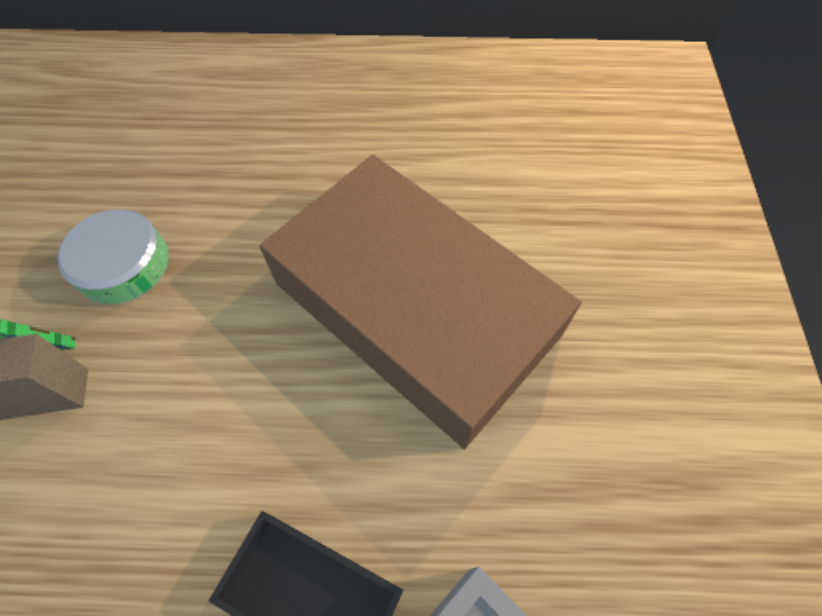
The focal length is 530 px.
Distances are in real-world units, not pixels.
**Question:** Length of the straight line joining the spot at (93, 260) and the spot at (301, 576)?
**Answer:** Around 31.5 cm

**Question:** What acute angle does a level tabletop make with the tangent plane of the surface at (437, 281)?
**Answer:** Around 0 deg

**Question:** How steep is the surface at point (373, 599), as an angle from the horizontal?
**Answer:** Around 0 deg

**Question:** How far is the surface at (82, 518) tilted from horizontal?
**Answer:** Around 0 deg

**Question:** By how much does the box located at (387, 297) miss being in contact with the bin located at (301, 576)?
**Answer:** Around 10.8 cm

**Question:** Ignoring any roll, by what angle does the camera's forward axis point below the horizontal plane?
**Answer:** Around 62 deg

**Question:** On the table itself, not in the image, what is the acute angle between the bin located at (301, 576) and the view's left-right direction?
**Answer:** Around 26 deg

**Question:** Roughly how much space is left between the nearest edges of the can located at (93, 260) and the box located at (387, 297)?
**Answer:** Around 10.4 cm

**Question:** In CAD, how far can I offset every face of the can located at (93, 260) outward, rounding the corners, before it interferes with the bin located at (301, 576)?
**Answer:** Around 23.1 cm

